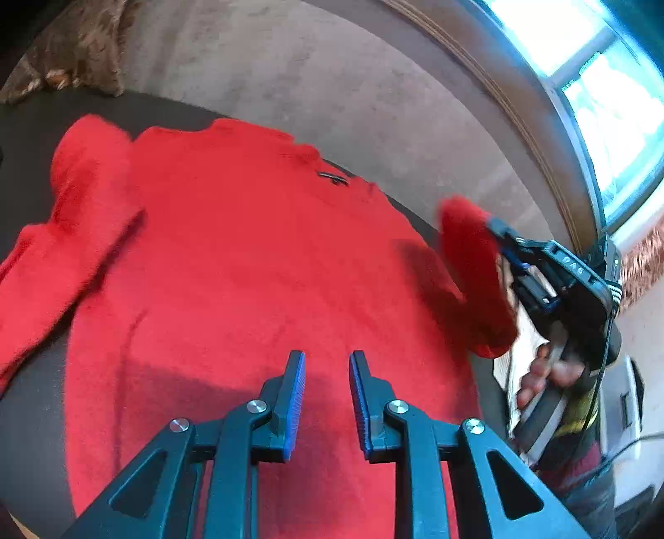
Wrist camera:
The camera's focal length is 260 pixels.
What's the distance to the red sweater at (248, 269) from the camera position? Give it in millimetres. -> 188 mm
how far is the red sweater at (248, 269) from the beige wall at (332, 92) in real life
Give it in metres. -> 0.360 m
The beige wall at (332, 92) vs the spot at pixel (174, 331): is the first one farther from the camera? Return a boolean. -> true
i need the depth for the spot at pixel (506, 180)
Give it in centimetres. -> 44.3 cm
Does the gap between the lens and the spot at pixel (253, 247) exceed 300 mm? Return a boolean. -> false
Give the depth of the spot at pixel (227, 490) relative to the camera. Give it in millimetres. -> 40 mm
